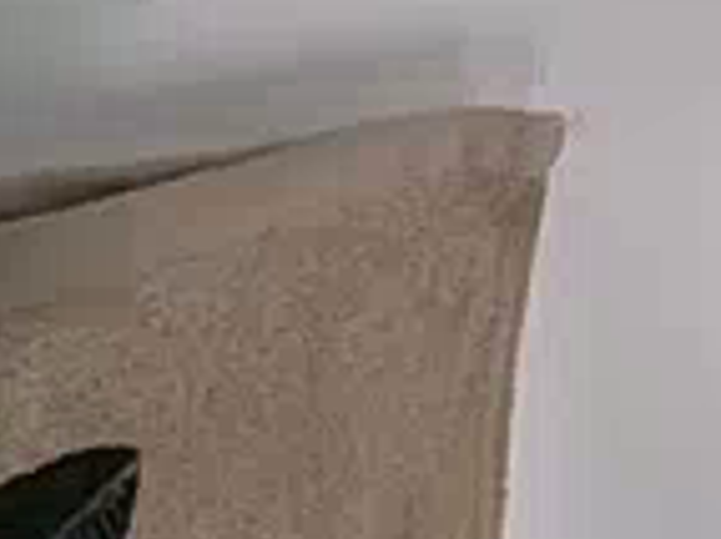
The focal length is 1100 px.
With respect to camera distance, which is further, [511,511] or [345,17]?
[511,511]

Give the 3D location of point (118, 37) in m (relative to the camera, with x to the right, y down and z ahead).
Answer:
(-0.046, -0.046, 0.223)

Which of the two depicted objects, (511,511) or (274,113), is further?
(511,511)

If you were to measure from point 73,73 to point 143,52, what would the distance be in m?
0.015

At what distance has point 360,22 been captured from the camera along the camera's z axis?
0.257 m

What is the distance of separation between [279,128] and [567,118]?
0.098 m

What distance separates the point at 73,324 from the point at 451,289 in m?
0.102

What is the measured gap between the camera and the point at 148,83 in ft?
0.754

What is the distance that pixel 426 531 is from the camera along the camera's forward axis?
0.319m

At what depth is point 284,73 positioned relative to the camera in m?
0.249

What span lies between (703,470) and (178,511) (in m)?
0.248

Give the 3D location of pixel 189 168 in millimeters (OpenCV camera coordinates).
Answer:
(-35, -21, 238)

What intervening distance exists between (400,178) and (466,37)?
42 millimetres

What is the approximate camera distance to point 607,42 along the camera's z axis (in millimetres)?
312

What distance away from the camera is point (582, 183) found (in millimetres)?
326

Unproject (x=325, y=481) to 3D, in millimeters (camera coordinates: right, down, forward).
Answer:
(-8, 54, 288)

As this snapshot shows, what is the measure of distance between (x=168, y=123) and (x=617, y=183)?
156 millimetres

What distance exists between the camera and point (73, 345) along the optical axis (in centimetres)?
23.0

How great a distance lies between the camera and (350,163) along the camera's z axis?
0.838ft

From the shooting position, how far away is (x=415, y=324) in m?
0.289
